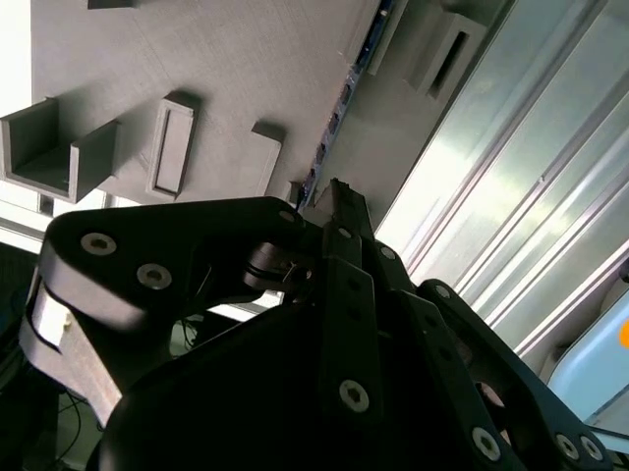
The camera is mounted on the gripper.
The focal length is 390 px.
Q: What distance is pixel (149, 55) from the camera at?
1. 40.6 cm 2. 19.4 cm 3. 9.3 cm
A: 2. 19.4 cm
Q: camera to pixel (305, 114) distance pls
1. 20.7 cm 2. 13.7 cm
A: 1. 20.7 cm
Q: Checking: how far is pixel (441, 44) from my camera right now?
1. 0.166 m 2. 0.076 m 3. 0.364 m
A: 1. 0.166 m
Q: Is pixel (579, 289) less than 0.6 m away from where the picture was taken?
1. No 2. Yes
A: 2. Yes
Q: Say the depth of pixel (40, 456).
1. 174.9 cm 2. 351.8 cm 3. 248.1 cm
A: 1. 174.9 cm
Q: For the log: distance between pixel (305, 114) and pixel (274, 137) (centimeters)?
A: 2.1 cm
